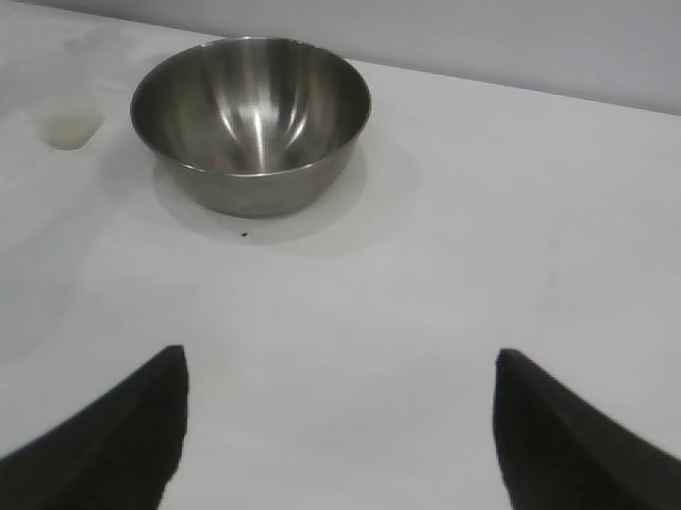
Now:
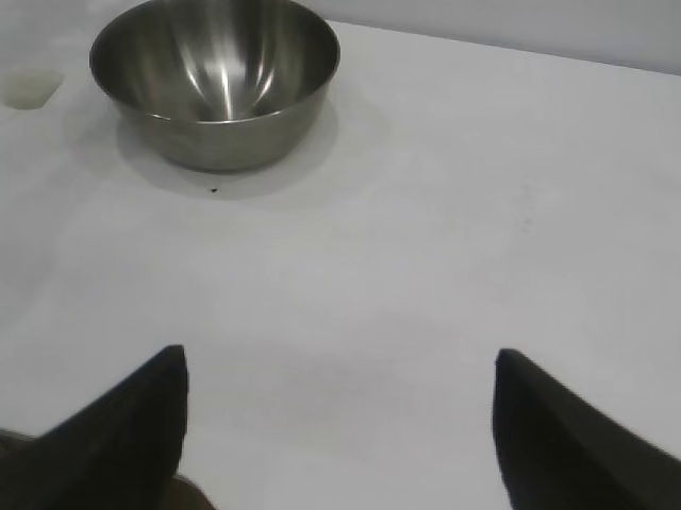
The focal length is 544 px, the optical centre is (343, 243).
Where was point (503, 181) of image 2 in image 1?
[533, 232]
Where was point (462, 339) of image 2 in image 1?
[489, 400]
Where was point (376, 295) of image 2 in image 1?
[401, 350]
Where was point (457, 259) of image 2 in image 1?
[484, 314]
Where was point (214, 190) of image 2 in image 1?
[244, 234]
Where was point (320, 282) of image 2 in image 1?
[346, 334]
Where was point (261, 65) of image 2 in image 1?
[294, 111]
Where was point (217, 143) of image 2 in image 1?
[249, 193]
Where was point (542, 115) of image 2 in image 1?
[573, 163]
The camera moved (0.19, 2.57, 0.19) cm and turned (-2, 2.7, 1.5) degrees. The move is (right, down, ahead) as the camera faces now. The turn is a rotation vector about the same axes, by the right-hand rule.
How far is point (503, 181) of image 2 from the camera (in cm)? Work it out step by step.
Same point in image 1: (533, 232)
Lens distortion: small
With the camera's turn undone = (533, 232) rotated by (2, -2.7, -1.5) degrees = (504, 209)
Parallax in y = 209 - 181 = 28 px
Pixels from centre = 209 - 243 = -34 px
Depth = (focal length · move down - pixels from centre · move ahead) / parallax = (544 · 2.57 - (-34) · 0.19) / 28 = (1398.08 - (-6.46)) / 28 = 1404.54 / 28 = 50.2 cm
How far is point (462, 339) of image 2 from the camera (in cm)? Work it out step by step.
Same point in image 1: (489, 400)
Lens distortion: small
With the camera's turn undone = (489, 400) rotated by (2, -2.7, -1.5) degrees = (464, 375)
Parallax in y = 375 - 339 = 36 px
Pixels from centre = 375 - 243 = 132 px
Depth = (focal length · move down - pixels from centre · move ahead) / parallax = (544 · 2.57 - 132 · 0.19) / 36 = (1398.08 - 25.08) / 36 = 1373 / 36 = 38.1 cm
